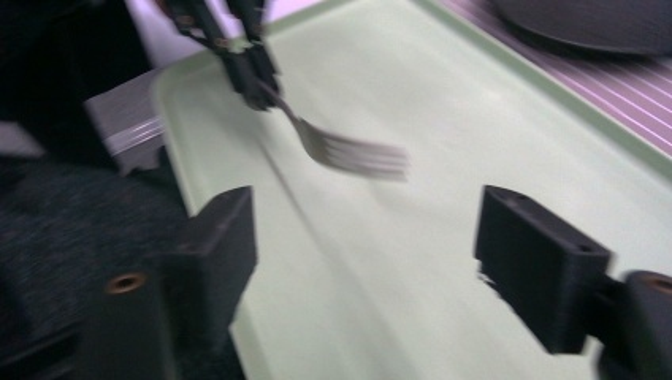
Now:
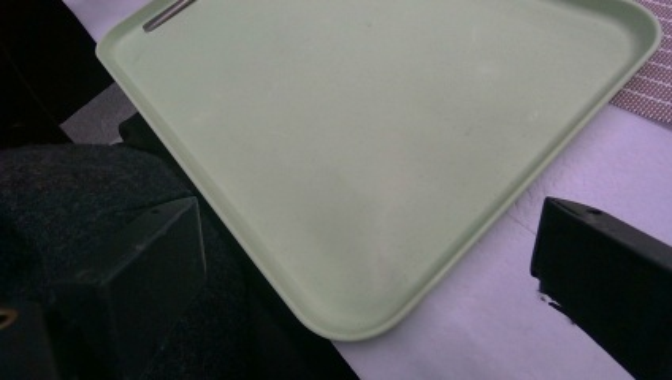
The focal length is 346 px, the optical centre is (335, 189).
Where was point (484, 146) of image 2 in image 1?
hidden
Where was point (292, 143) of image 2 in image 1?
[329, 270]
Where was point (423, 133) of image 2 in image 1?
[481, 306]
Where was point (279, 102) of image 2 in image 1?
[323, 210]
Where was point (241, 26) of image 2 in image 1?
[297, 98]
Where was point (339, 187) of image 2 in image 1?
[374, 350]
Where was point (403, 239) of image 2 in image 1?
out of view
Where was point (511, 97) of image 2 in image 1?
hidden
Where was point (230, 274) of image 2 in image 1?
out of view
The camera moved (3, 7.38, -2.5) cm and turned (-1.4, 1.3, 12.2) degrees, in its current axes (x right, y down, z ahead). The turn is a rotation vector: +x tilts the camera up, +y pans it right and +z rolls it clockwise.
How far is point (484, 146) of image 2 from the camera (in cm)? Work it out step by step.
Match in image 1: hidden, so can't triangulate
Depth: about 19.5 cm
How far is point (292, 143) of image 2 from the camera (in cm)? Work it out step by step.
Match in image 1: (329, 270)
Lens distortion: small
With the camera's turn undone = (329, 270) rotated by (1.4, -1.3, -12.2) degrees = (338, 261)
Parallax in y = 261 - 143 = 118 px
Pixels from centre = 261 - 189 = 72 px
Depth = (focal length * move down - pixels from centre * move ahead) / parallax = (346 * 7.38 - 72 * (-2.5)) / 118 = (2553.48 - (-180)) / 118 = 2733.48 / 118 = 23.2 cm
